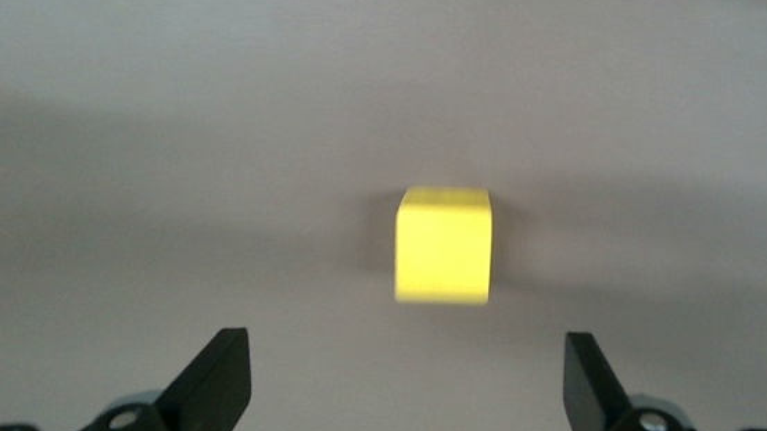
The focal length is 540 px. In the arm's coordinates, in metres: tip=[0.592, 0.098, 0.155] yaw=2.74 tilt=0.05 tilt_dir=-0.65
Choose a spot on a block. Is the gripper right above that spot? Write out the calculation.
Block: pixel (444, 247)
Going straight down, the gripper lands at: (434, 242)
Gap right in the picture ≈ 0.006 m
Gap up in the picture ≈ -0.003 m
Picture right, in the arm's axes = (cos(yaw), sin(yaw)) = (cos(2.74), sin(2.74)) = (-0.920, 0.391)
Picture up, in the arm's axes = (-sin(yaw), cos(yaw)) = (-0.391, -0.920)
Move = gap right × picture right + gap up × picture up = 0.006 × (-0.920, 0.391) + (-0.003) × (-0.391, -0.920) = (-0.004, 0.005) m
New position = tip + move = (0.592, 0.098) + (-0.004, 0.005) = (0.588, 0.103) m
Length of the move = √((-0.004)² + 0.005²) = 0.006 m
Lined up (within 0.02 m)? 0.006 < 0.02, so yes
